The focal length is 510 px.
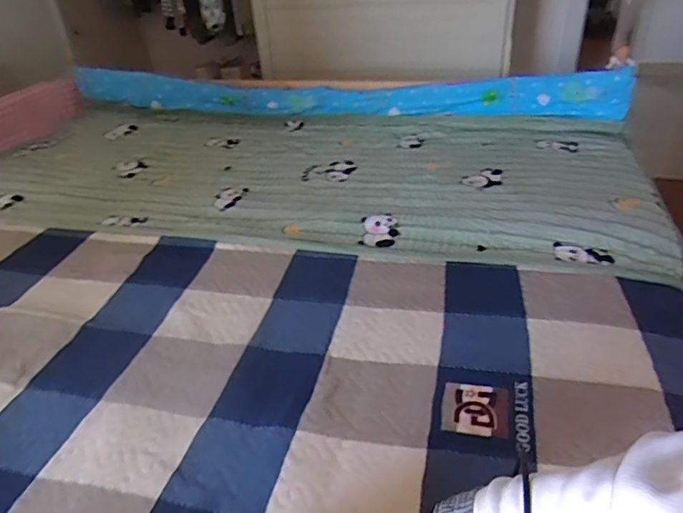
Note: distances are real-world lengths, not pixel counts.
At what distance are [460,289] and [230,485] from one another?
1.753ft

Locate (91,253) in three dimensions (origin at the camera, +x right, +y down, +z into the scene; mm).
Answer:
(-570, -7, 1156)

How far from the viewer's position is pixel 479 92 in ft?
5.066

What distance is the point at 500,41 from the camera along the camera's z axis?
6.761 ft

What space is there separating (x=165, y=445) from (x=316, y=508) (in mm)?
244

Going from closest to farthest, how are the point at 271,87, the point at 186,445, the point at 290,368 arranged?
1. the point at 186,445
2. the point at 290,368
3. the point at 271,87

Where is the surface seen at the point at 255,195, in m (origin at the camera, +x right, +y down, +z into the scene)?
(-0.232, -0.166, 1.379)

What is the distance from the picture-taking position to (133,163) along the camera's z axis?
1.599 meters

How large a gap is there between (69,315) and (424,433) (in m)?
0.715

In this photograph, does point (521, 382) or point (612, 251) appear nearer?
point (521, 382)

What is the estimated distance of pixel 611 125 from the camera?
1512 mm

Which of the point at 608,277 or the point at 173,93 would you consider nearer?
the point at 608,277

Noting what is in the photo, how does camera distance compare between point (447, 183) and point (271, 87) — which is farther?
point (271, 87)

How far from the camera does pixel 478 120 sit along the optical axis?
1612 mm

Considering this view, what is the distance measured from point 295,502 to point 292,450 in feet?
0.254

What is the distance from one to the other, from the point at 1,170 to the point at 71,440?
1161mm

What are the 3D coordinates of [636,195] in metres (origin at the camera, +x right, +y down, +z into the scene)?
(0.672, -0.138, 1.156)

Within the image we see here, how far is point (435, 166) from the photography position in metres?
1.420

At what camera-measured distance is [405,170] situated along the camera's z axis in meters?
1.432

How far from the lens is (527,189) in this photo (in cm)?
125.6

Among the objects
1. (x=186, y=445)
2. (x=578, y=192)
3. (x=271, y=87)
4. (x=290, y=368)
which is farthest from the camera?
(x=271, y=87)

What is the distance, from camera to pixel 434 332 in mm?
894

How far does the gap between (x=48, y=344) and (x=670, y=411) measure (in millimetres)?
1030
